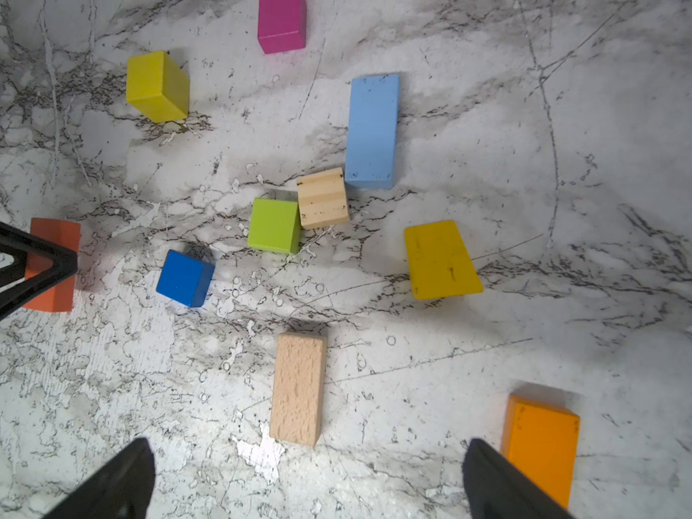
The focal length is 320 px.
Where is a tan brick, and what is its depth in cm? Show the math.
Pixel: (298, 390)
Opposite edges: (272, 387), (323, 391)
Apparent size = √((323 − 272)² + (391 − 387)²) = 51 px
True size ≈ 3.1 cm
Depth = focal length × true size ÷ apparent size = 320 × 3.1 ÷ 51 = 19.5 cm
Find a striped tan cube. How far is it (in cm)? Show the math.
Pixel: (322, 197)
Opposite edges: (318, 172), (326, 225)
Apparent size = √((326 − 318)² + (225 − 172)²) = 54 px
True size ≈ 3.2 cm
Depth = focal length × true size ÷ apparent size = 320 × 3.2 ÷ 54 = 19.0 cm
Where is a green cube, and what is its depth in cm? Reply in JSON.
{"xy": [274, 226], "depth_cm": 20.2}
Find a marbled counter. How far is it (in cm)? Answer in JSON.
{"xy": [609, 148], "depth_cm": 17.3}
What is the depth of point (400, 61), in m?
0.205
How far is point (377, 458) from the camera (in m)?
0.192
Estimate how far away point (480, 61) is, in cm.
19.2
